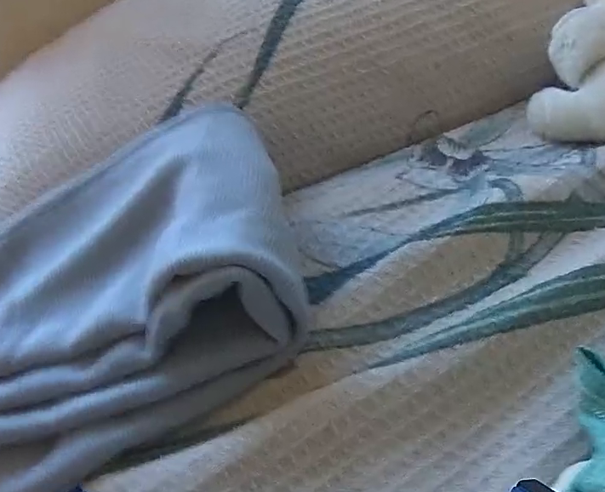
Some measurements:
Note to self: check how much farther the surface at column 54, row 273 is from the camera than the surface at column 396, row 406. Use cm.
About 6.6 centimeters further away.
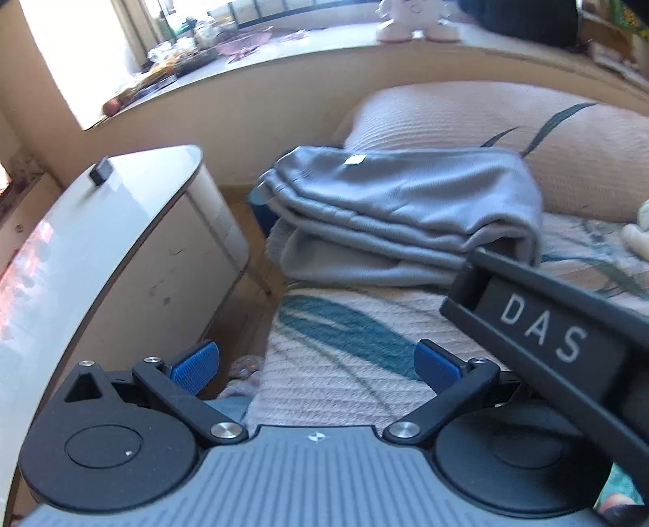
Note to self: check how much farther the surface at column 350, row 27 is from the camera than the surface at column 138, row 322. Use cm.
About 35.9 centimeters further away.
